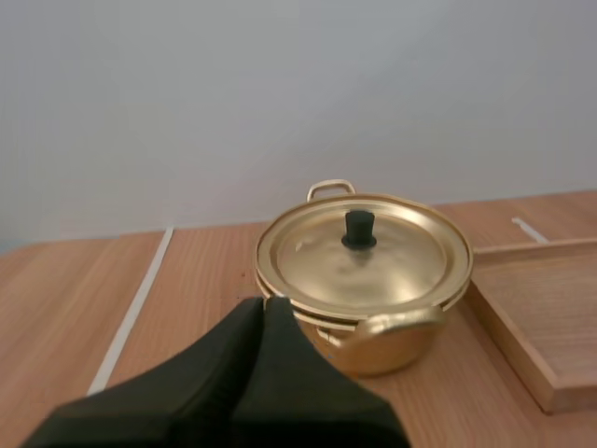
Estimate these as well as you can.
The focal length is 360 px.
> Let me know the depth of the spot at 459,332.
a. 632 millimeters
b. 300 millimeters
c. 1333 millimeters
b. 300 millimeters
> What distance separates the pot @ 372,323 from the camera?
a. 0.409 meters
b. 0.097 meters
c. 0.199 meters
c. 0.199 meters
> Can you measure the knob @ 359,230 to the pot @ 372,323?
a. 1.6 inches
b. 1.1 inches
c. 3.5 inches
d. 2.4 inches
c. 3.5 inches
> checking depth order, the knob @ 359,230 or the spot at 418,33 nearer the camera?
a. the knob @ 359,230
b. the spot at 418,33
a. the knob @ 359,230
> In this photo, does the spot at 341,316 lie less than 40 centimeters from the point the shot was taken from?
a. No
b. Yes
b. Yes
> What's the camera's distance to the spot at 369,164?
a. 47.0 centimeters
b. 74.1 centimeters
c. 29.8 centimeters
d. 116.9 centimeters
a. 47.0 centimeters
